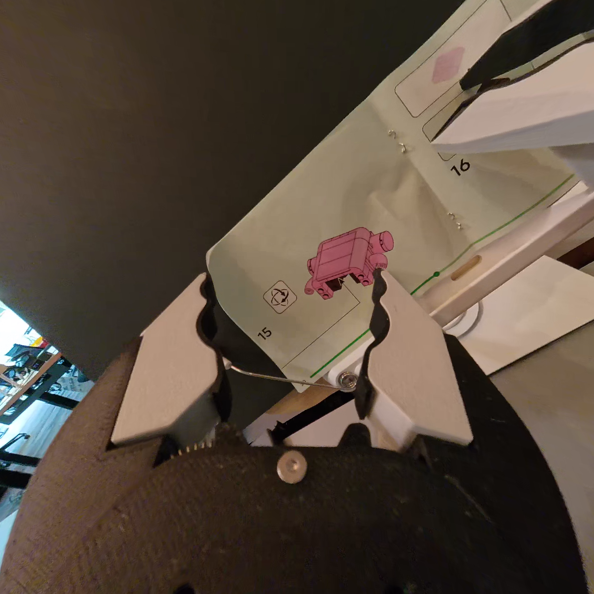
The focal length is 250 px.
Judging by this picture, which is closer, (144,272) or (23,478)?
(144,272)

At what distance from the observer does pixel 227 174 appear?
5.08 inches

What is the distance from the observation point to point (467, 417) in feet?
0.208

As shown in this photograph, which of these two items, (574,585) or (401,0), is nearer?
(574,585)

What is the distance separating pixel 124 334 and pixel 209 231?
79mm

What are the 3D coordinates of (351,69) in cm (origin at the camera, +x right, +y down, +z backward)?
(2.6, -11.0, -12.0)

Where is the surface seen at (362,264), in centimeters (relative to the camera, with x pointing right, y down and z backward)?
(3.7, -1.8, -14.1)

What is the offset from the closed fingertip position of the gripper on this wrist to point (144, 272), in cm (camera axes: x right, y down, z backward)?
(-8.4, 0.1, 1.5)

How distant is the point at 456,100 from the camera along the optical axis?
12.2 cm

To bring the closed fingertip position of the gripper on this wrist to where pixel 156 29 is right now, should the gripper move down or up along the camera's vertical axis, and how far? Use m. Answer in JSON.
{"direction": "up", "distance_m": 0.108}

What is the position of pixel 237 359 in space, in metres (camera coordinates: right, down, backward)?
(-0.037, 0.038, -0.153)

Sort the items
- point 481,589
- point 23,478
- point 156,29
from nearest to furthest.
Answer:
1. point 481,589
2. point 156,29
3. point 23,478

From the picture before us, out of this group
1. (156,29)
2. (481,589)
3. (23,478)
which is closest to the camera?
(481,589)

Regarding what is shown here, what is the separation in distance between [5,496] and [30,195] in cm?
524.7

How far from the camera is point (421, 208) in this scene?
0.438 feet

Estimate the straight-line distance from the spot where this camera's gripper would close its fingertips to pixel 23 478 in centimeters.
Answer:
152.9

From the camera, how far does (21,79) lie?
4.54 inches

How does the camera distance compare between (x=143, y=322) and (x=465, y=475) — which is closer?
(x=465, y=475)

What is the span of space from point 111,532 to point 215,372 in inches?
1.46

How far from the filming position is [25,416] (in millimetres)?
4156

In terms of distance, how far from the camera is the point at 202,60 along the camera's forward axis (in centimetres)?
11.7

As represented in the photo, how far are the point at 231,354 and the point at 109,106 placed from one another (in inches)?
5.52

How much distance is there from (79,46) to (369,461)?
0.197 meters

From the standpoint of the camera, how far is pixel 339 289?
0.144m

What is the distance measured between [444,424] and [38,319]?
0.205m

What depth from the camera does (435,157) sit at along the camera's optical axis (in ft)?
0.418

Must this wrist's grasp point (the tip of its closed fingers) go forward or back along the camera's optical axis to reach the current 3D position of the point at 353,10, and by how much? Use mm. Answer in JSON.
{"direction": "back", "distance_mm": 38}
